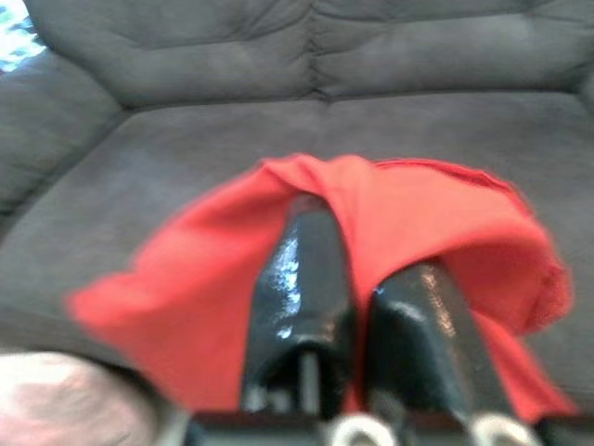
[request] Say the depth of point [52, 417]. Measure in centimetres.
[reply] 53.1 centimetres
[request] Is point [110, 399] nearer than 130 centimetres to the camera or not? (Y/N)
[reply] Y
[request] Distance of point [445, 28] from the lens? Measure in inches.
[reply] 25.0 inches
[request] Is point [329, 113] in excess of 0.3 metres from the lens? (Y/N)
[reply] Y
